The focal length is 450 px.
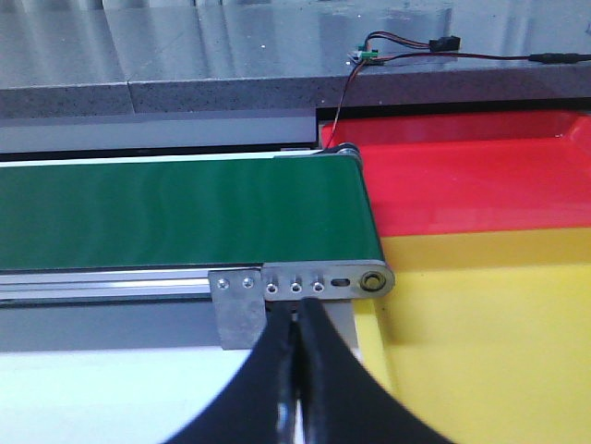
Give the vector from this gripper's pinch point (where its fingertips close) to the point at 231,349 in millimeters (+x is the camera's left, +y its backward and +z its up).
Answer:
(49, -206, -66)

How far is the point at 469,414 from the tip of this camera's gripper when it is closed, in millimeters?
197

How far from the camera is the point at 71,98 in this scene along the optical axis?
560mm

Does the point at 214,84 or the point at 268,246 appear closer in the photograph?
the point at 268,246

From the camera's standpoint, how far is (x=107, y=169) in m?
0.410

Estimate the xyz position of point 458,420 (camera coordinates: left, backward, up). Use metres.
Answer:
(-0.092, -0.263, -0.120)

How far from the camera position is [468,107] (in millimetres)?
570

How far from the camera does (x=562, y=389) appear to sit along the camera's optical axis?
10.80 inches

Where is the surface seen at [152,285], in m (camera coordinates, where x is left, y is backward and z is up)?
(0.095, -0.295, -0.047)

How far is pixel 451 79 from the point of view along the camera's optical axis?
0.532 meters

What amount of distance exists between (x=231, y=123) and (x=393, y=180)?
0.742 feet

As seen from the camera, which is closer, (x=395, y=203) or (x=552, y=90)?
(x=395, y=203)

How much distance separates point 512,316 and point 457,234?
7.3 centimetres

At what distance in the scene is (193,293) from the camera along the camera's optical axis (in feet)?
0.982

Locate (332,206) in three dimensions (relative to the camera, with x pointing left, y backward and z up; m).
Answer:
(-0.026, -0.341, 0.004)

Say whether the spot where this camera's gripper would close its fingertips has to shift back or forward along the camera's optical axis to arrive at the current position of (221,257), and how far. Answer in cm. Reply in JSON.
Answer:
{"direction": "forward", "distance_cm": 17.8}

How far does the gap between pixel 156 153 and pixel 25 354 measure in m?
0.340

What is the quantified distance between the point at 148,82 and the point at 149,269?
33.1cm

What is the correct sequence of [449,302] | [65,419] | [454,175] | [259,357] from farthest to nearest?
[454,175] → [449,302] → [65,419] → [259,357]

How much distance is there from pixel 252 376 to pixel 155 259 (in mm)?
234

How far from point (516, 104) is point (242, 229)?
423mm

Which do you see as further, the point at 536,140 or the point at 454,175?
the point at 536,140

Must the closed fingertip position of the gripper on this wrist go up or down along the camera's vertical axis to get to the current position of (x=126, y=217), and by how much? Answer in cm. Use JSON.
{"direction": "up", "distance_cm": 2.8}

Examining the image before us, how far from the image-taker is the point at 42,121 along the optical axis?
596 millimetres

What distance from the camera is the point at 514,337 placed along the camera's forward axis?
31.1cm

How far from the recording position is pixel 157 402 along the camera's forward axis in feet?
0.952

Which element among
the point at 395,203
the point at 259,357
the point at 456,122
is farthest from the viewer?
the point at 456,122
